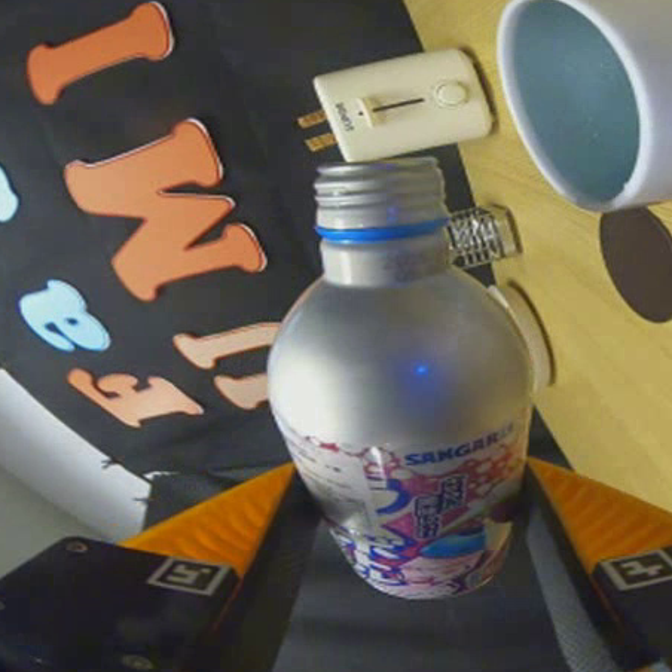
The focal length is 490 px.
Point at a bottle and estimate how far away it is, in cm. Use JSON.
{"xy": [396, 356], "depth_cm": 9.6}
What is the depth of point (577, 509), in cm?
10.4
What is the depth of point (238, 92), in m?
0.72
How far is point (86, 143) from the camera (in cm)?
73.4
